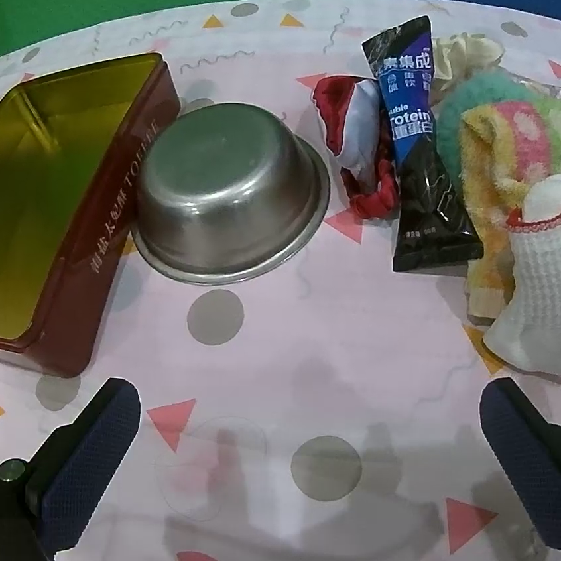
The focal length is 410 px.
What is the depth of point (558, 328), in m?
0.158
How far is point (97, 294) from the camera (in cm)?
21.1
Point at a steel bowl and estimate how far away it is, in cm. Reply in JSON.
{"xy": [230, 191], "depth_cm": 20.6}
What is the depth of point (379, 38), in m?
0.244
